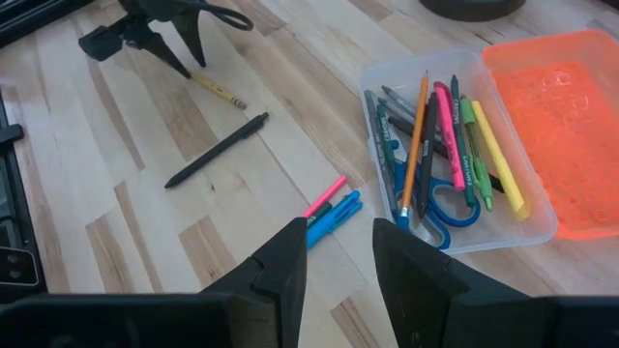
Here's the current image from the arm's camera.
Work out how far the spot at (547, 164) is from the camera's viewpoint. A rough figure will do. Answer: It's roughly 309 mm from the lens.
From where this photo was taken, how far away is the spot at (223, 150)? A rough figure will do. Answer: Roughly 369 mm from the viewpoint.
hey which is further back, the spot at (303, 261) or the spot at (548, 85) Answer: The spot at (548, 85) is the farther one.
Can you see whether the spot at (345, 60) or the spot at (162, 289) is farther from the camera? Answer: It's the spot at (345, 60).
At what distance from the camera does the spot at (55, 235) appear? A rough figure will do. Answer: 352 mm.
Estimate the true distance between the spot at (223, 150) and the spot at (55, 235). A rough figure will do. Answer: Estimated: 212 mm.
